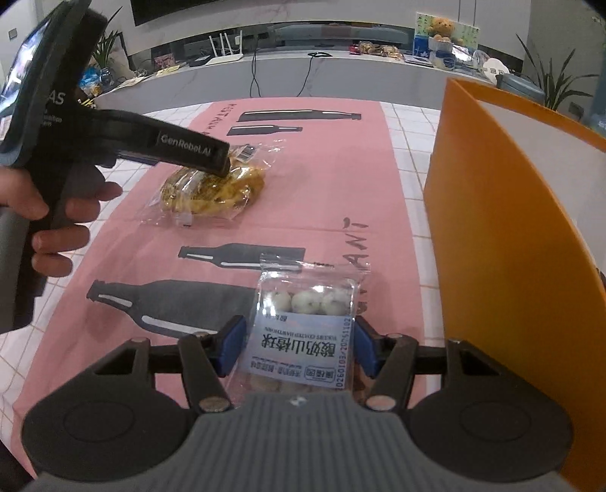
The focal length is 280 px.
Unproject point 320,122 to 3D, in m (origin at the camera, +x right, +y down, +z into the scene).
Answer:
(0.027, -0.170, 0.338)

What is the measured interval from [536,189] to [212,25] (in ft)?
5.861

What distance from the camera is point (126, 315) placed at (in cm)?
17.1

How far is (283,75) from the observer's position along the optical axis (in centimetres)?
118.9

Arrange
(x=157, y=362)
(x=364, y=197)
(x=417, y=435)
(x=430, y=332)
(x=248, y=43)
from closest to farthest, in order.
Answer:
1. (x=417, y=435)
2. (x=157, y=362)
3. (x=430, y=332)
4. (x=364, y=197)
5. (x=248, y=43)

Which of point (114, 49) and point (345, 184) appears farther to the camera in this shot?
point (114, 49)

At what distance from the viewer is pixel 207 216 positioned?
0.210 m

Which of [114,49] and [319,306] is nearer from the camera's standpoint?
[319,306]

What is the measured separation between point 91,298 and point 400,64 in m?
1.426

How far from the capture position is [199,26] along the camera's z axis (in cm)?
117.3

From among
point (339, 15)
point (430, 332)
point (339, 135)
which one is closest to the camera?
point (430, 332)

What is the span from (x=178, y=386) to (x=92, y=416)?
10.2 cm

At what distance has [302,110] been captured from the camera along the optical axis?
14.52 inches

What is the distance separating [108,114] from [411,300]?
203mm

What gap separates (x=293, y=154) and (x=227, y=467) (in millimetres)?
286

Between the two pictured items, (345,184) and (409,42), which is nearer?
(345,184)

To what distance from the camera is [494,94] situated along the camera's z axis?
150 mm

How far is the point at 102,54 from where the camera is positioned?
1.126 m

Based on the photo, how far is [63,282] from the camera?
7.57 inches

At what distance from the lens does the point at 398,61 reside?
107.1 centimetres

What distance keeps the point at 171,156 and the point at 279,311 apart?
0.097 meters

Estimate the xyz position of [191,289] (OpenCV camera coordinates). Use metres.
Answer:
(-0.074, 0.024, 0.184)

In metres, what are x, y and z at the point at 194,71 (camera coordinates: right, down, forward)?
(-0.548, -0.956, 1.190)
